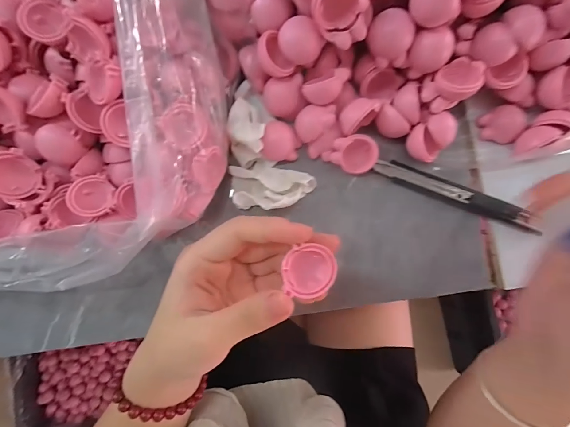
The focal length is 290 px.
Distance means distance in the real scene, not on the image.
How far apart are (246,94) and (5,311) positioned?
24.8 centimetres

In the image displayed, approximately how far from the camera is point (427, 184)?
0.748ft

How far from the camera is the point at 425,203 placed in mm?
228

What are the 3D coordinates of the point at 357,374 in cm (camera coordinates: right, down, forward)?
(9.9, 22.1, 40.4)

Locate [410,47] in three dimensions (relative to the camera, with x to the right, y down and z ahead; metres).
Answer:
(0.083, -0.110, 0.195)

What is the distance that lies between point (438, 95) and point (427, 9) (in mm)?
53

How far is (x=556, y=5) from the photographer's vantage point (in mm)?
186

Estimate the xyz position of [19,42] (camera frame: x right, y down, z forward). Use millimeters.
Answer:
(-175, -113, 194)

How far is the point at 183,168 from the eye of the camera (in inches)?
7.83

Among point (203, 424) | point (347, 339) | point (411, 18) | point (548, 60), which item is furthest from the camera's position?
point (347, 339)

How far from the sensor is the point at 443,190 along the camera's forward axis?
227mm

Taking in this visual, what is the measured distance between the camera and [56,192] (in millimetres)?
204

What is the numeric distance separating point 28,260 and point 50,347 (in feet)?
0.247

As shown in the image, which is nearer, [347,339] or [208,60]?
[208,60]

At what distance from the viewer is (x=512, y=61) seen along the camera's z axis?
20.7 cm

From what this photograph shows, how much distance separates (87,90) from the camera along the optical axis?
0.193 metres

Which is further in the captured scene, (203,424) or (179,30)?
(203,424)

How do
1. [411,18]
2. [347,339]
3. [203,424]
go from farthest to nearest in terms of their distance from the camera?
[347,339], [203,424], [411,18]

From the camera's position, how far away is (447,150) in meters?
0.238

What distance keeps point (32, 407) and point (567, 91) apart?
127.5cm

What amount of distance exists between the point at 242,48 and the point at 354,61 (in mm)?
85

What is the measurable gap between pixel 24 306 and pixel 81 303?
4.4 cm
